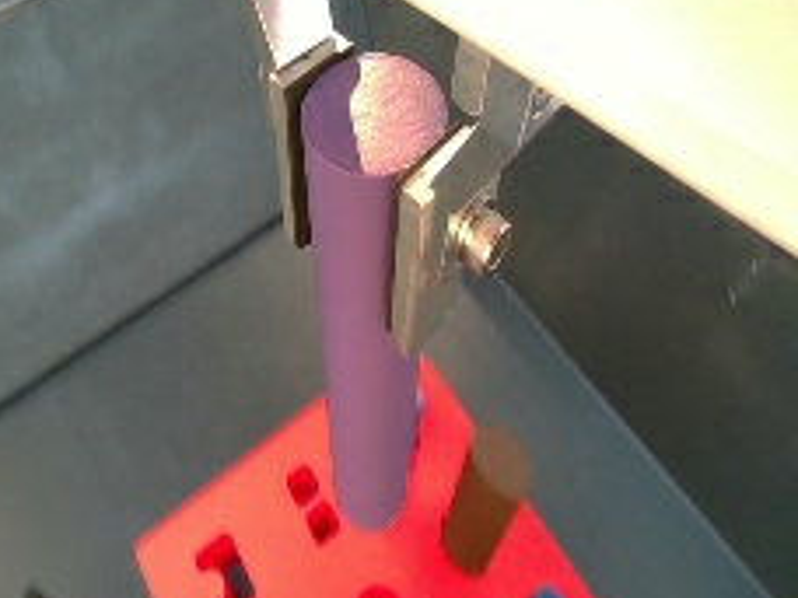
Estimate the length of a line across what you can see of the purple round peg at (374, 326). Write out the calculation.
Physical size ≈ 14.7 cm
Edges: (374, 57), (374, 529)
Size in the image = 529 - 57 = 472 px
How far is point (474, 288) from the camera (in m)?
0.503
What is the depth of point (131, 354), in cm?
47.9
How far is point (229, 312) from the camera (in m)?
0.495
